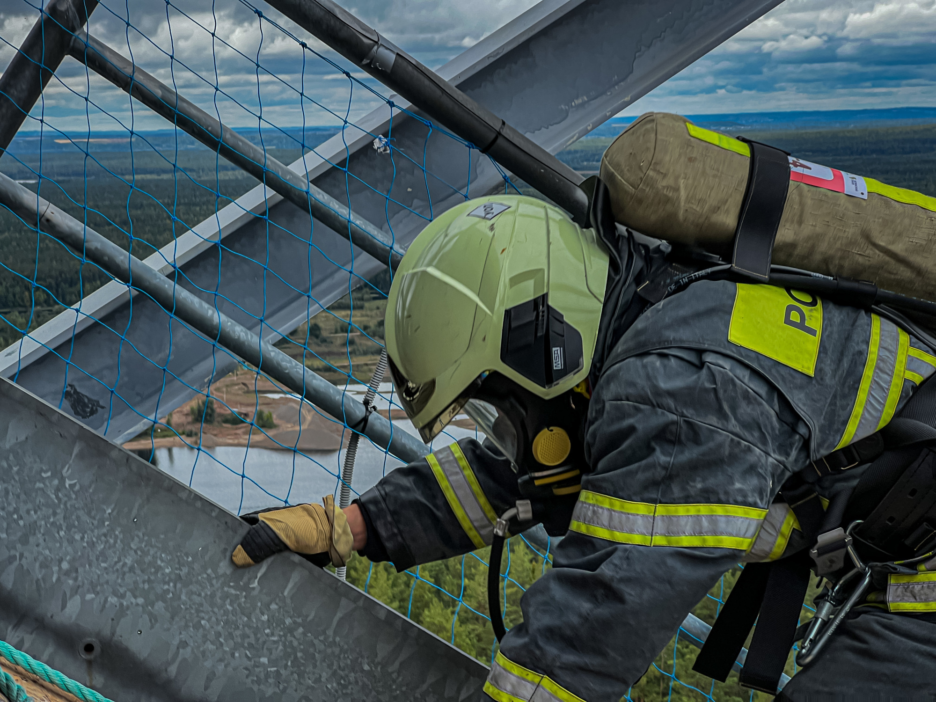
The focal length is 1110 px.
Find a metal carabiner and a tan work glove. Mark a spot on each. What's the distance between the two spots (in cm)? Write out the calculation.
Metal carabiner: pixel (828, 605), depth ≈ 130.8 cm
Tan work glove: pixel (296, 534), depth ≈ 141.8 cm
Gap across the image ≈ 64.4 cm
Depth gap = 141.8 - 130.8 = 11.0 cm
Distance = sqrt(gap across the image^2 + depth gap^2) = sqrt(64.4^2 + 11.0^2) = 65.3 cm
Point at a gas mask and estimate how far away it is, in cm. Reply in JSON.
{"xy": [533, 434], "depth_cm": 135.4}
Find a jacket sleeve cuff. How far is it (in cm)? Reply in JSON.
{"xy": [383, 532], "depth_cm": 153.9}
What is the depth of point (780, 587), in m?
1.377
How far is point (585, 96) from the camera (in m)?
1.866
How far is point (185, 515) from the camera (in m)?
1.330
